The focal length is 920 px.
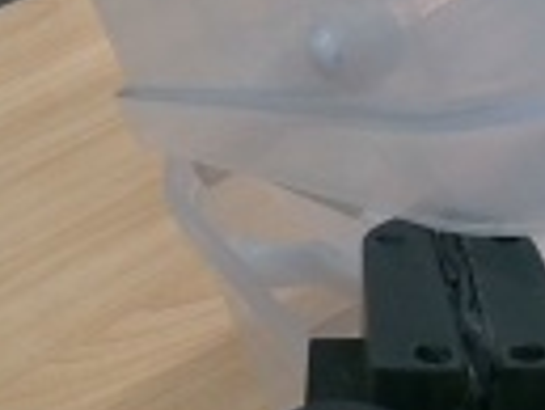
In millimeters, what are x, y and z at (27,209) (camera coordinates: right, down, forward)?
(-98, 2, 377)

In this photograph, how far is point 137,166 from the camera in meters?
0.385

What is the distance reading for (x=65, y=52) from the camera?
1.484 ft

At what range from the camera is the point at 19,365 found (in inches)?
12.60

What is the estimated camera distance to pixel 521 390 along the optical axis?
0.259 feet

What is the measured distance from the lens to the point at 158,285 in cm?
33.6

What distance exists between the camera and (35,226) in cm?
37.0

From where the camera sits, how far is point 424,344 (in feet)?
0.274

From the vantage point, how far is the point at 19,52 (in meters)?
0.459

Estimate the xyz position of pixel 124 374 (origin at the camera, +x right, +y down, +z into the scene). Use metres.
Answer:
(-0.049, 0.057, 0.310)

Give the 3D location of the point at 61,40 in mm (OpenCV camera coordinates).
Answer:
(-103, -81, 461)

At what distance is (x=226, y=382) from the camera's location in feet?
0.985
